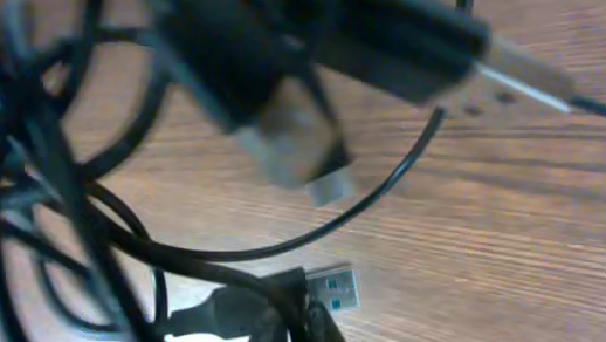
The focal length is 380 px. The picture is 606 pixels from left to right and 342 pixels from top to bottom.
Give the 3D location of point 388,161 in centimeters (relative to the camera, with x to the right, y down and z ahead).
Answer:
(4.1, -0.5, 18.3)

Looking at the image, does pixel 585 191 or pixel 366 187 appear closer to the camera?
pixel 585 191

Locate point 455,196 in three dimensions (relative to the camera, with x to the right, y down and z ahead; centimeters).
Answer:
(6.6, 1.1, 16.4)

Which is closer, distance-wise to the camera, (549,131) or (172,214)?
(549,131)

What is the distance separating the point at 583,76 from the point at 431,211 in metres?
0.08

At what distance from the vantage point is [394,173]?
0.589 feet

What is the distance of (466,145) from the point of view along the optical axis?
16.5 cm

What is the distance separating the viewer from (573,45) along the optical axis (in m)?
0.15

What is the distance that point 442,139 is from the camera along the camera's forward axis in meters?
0.17

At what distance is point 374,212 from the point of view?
18.3 centimetres

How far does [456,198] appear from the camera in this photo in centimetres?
16.3

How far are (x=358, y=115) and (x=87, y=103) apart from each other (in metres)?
0.28

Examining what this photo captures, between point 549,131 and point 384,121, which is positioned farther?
point 384,121

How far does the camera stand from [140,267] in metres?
0.28

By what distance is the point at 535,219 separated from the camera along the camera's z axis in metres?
0.15

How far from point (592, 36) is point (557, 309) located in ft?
0.34

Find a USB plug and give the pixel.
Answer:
(335, 286)

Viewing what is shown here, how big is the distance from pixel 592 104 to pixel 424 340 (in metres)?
0.12
